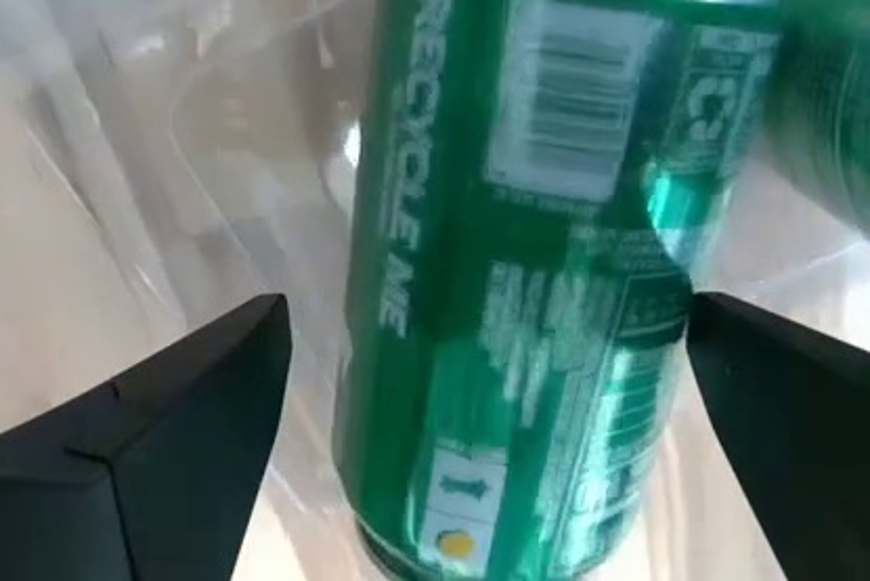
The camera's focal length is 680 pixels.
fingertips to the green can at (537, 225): 3.1 centimetres
